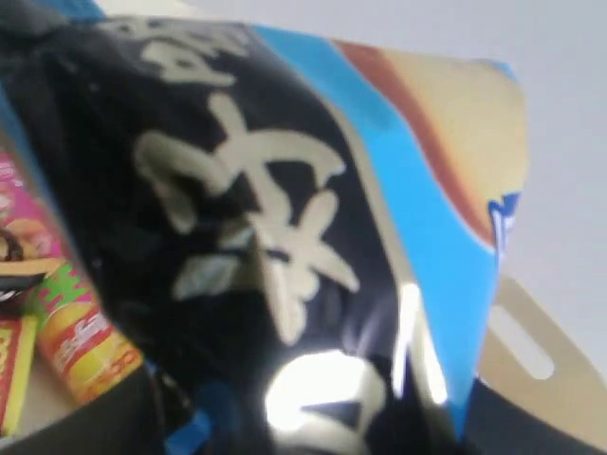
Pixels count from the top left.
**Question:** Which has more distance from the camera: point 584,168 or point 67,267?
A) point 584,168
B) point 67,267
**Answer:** A) point 584,168

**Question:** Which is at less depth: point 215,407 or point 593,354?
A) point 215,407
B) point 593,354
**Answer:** A) point 215,407

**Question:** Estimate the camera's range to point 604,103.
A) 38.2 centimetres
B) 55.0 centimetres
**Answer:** A) 38.2 centimetres

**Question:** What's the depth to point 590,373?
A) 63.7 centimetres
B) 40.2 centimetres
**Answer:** B) 40.2 centimetres

